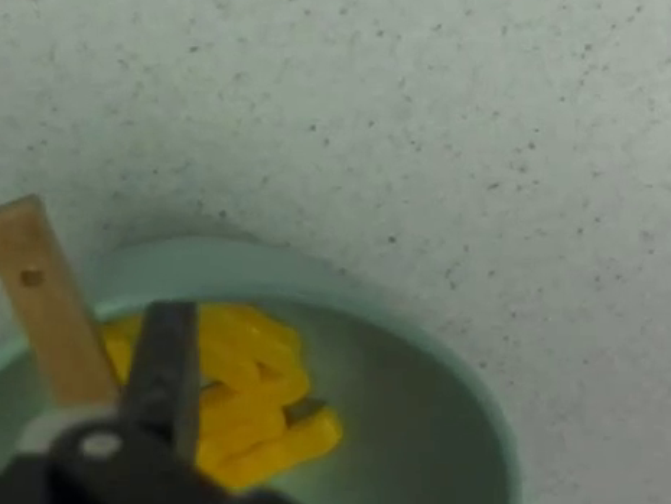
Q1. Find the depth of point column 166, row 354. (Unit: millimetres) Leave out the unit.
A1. 138

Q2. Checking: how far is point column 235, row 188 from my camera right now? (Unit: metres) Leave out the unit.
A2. 0.325

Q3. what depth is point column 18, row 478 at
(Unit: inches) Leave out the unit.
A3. 4.6

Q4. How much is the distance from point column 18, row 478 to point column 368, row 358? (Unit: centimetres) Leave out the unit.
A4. 22.5

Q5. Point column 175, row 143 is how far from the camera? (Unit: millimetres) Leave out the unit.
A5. 313

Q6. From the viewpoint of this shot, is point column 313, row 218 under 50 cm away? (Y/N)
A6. Y

